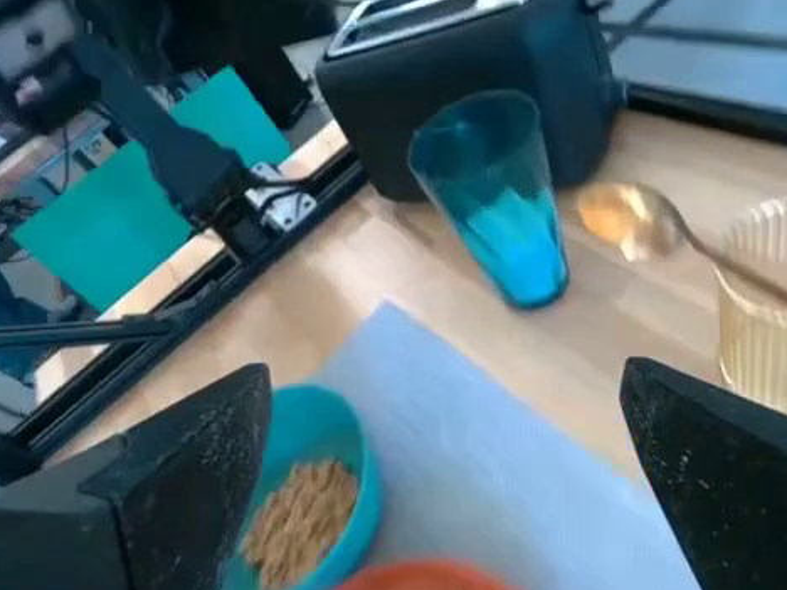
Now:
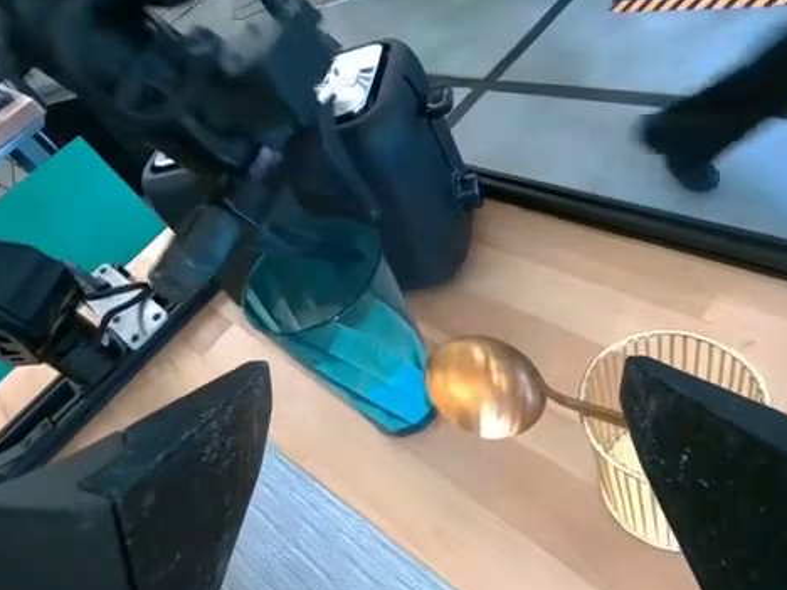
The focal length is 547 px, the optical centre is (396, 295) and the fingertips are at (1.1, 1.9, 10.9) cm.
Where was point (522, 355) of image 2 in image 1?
[668, 201]
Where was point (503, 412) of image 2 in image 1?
[645, 239]
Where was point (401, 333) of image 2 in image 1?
[544, 202]
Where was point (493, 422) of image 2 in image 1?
[635, 247]
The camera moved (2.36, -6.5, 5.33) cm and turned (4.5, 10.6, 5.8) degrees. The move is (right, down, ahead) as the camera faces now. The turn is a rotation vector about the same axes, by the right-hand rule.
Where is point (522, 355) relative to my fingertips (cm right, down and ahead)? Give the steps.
Match in image 1: (668, 201)
Lens distortion: small
With the camera's turn undone = (668, 201) rotated by (-4.5, -10.6, -5.8) degrees = (541, 230)
Shift in y = 230 - 355 = -125 px
Pixels from centre = 230 - 295 = -65 px
Depth = (focal length × move down - pixels from centre × move ahead) / shift = (547 × (-6.5) - (-65) × 5.33) / (-125) = (-3555.5 - (-346.45)) / (-125) = -3209.05 / (-125) = 25.7 cm
Right of the camera = (x - centre x) × depth / focal length = (522 - 396) × 25.7 / 547 = 5.9 cm
Down from the camera = (y - centre y) × depth / focal length = (355 - 295) × 25.7 / 547 = 2.8 cm
Offset = (right, down, depth) - fingertips = (5.9, 2.8, 25.7) - (1.1, 1.9, 10.9) = (4.8, 0.9, 14.8) cm
If I closed now, would that point be between the fingertips? no
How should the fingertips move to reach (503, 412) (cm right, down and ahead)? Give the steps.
Match in image 1: (645, 239)
Lens distortion: small
With the camera's turn undone = (645, 239) rotated by (-4.5, -10.6, -5.8) degrees = (526, 266)
Shift in y = 266 - 412 = -146 px
Pixels from centre = 266 - 295 = -29 px
Depth = (focal length × move down - pixels from centre × move ahead) / shift = (547 × (-6.5) - (-29) × 5.33) / (-146) = (-3555.5 - (-154.57)) / (-146) = -3400.93 / (-146) = 23.3 cm
Right of the camera = (x - centre x) × depth / focal length = (503 - 396) × 23.3 / 547 = 4.6 cm
Down from the camera = (y - centre y) × depth / focal length = (412 - 295) × 23.3 / 547 = 5.0 cm
Offset = (right, down, depth) - fingertips = (4.6, 5.0, 23.3) - (1.1, 1.9, 10.9) = (3.5, 3.1, 12.4) cm
If I closed now, would that point be between the fingertips? no
